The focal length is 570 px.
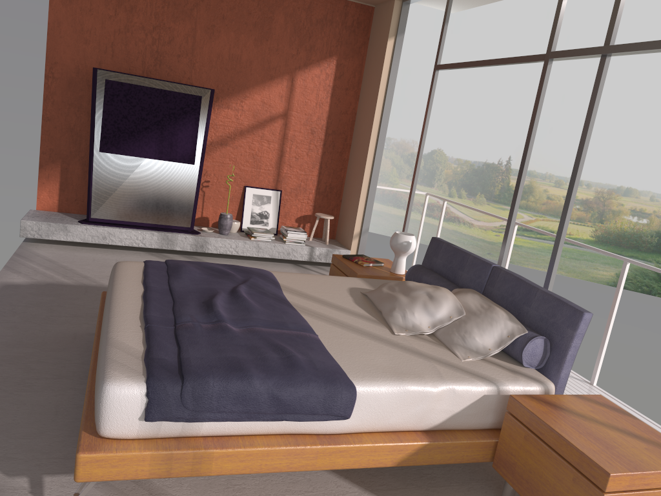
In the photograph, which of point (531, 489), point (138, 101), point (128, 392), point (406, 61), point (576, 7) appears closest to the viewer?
point (128, 392)

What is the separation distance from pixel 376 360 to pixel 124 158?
420 centimetres

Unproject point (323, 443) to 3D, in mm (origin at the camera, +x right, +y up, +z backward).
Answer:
(-33, -856, -2510)

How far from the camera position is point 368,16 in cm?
686

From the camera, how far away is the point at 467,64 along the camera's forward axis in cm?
508

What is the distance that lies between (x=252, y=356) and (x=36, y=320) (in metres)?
2.27

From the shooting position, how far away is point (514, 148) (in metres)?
22.0

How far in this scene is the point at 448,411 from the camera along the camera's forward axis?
2747mm

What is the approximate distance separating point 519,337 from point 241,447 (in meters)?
1.63

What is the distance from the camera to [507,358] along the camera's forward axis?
319 cm

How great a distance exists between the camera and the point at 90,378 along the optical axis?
8.97 feet

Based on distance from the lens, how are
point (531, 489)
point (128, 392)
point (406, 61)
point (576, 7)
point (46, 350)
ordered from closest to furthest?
1. point (128, 392)
2. point (531, 489)
3. point (46, 350)
4. point (576, 7)
5. point (406, 61)

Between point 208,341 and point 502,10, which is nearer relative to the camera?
point 208,341

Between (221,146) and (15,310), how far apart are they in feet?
10.5

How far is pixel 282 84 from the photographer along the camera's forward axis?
673 centimetres

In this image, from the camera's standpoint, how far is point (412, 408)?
105 inches

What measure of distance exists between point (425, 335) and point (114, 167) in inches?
160

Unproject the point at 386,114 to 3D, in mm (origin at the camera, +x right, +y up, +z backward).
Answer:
(651, 1535, -6593)

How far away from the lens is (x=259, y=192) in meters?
6.94

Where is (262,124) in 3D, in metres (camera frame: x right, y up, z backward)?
(-0.81, 1.46, -6.78)

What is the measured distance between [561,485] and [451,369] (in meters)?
0.73

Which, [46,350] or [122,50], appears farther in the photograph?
[122,50]
